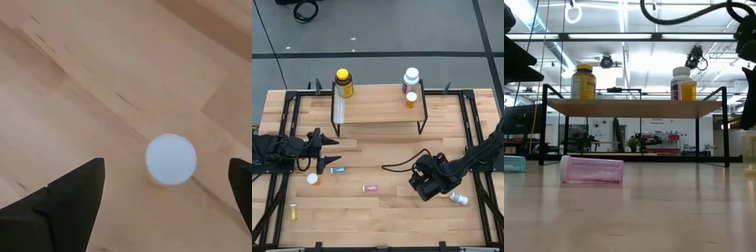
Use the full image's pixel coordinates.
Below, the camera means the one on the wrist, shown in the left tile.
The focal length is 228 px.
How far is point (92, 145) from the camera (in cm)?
17.7
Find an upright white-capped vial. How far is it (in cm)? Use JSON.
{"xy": [171, 159], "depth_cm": 11.2}
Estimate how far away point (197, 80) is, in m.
0.197
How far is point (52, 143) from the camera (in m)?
0.176
